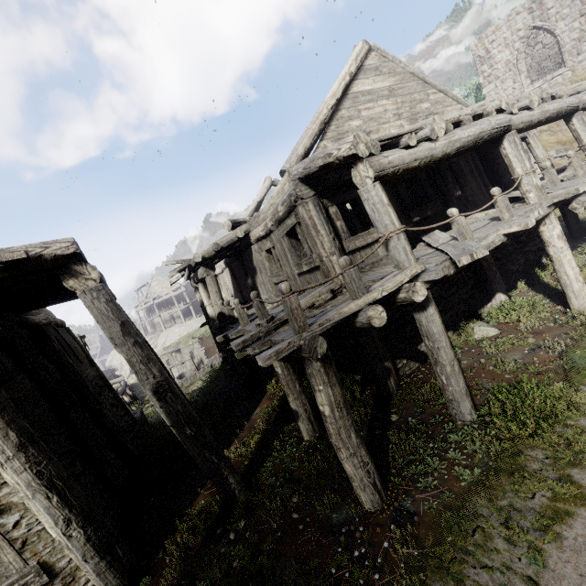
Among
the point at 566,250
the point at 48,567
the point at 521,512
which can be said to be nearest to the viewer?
the point at 521,512

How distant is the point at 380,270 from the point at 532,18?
21.3 metres

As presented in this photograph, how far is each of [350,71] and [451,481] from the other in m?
9.97

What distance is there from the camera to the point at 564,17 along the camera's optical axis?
15.8m

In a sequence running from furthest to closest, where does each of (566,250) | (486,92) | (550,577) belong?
(486,92), (566,250), (550,577)

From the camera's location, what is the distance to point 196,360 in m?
27.4

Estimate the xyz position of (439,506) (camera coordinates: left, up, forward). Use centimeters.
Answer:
(-200, -292, 401)

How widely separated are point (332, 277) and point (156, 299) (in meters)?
47.4

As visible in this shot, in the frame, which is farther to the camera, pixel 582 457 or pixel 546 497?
pixel 582 457

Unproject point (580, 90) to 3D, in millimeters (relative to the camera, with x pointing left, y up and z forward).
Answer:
(-9850, 6960, 10055)

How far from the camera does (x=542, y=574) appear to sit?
9.34 feet

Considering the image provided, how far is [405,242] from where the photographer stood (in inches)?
205

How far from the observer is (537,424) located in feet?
14.9

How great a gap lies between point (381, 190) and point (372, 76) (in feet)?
19.4

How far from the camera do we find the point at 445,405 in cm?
597

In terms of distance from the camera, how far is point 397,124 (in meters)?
9.09

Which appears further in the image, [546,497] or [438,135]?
[438,135]

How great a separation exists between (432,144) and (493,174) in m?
7.84

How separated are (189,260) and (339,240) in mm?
6280

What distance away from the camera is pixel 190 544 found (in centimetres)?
505

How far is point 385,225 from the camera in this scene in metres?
5.26

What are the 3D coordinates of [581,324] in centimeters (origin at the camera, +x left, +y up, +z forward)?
(-662, -72, 671)

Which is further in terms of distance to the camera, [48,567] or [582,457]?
[48,567]
